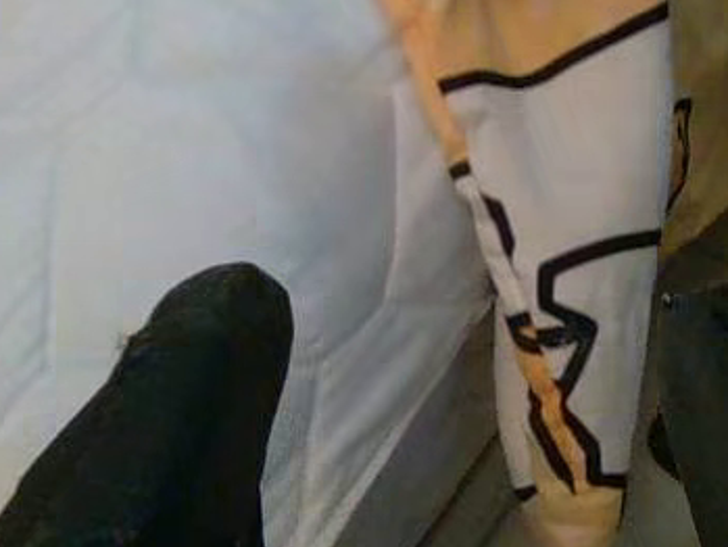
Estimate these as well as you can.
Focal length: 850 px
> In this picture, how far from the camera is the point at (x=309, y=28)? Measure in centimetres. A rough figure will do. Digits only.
31
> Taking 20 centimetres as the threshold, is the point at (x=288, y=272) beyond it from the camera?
yep
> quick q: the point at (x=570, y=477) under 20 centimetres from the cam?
nope
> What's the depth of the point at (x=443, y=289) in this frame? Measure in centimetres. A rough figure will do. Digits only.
32
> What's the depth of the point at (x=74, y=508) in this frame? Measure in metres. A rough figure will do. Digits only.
0.06
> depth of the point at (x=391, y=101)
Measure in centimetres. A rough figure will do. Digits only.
31
